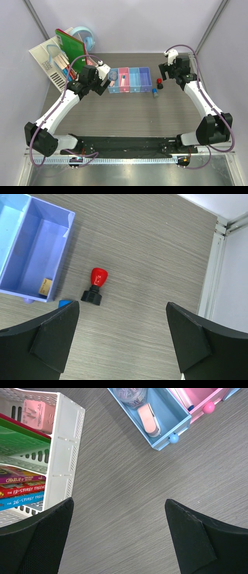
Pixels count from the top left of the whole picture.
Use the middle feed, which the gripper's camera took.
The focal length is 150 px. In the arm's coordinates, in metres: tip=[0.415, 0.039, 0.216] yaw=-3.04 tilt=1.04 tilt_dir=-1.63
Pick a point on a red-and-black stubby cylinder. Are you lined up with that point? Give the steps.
Red-and-black stubby cylinder: pixel (96, 287)
Going straight down, the gripper lands at: (100, 306)
Error right in the picture ≈ -0.014 m
Error up in the picture ≈ 0.041 m
Picture right, in the arm's axes = (cos(yaw), sin(yaw)) = (cos(-3.04), sin(-3.04)) = (-0.995, -0.101)
Picture up, in the arm's axes = (-sin(yaw), cos(yaw)) = (0.101, -0.995)
Move = error right × picture right + error up × picture up = -0.014 × (-0.995, -0.101) + 0.041 × (0.101, -0.995) = (0.018, -0.039) m
New position = tip + move = (0.415, 0.039) + (0.018, -0.039) = (0.433, 0.000) m
Length of the move = √(0.018² + (-0.039)²) = 0.043 m
Lined up (within 0.02 m)? 0.043 ≥ 0.02, so no
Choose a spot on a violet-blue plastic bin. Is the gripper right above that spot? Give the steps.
Violet-blue plastic bin: pixel (64, 252)
Going straight down, the gripper lands at: (100, 306)
Error right in the picture ≈ -0.075 m
Error up in the picture ≈ 0.098 m
Picture right, in the arm's axes = (cos(yaw), sin(yaw)) = (cos(-3.04), sin(-3.04)) = (-0.995, -0.101)
Picture up, in the arm's axes = (-sin(yaw), cos(yaw)) = (0.101, -0.995)
Move = error right × picture right + error up × picture up = -0.075 × (-0.995, -0.101) + 0.098 × (0.101, -0.995) = (0.085, -0.090) m
New position = tip + move = (0.415, 0.039) + (0.085, -0.090) = (0.500, -0.051) m
Length of the move = √(0.085² + (-0.090)²) = 0.124 m
Lined up (within 0.02 m)? 0.124 ≥ 0.02, so no
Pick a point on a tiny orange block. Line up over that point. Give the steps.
Tiny orange block: pixel (45, 286)
Going straight down, the gripper lands at: (100, 306)
Error right in the picture ≈ -0.112 m
Error up in the picture ≈ 0.039 m
Picture right, in the arm's axes = (cos(yaw), sin(yaw)) = (cos(-3.04), sin(-3.04)) = (-0.995, -0.101)
Picture up, in the arm's axes = (-sin(yaw), cos(yaw)) = (0.101, -0.995)
Move = error right × picture right + error up × picture up = -0.112 × (-0.995, -0.101) + 0.039 × (0.101, -0.995) = (0.115, -0.027) m
New position = tip + move = (0.415, 0.039) + (0.115, -0.027) = (0.530, 0.012) m
Length of the move = √(0.115² + (-0.027)²) = 0.118 m
Lined up to begin with (within 0.02 m)? 0.118 ≥ 0.02, so no
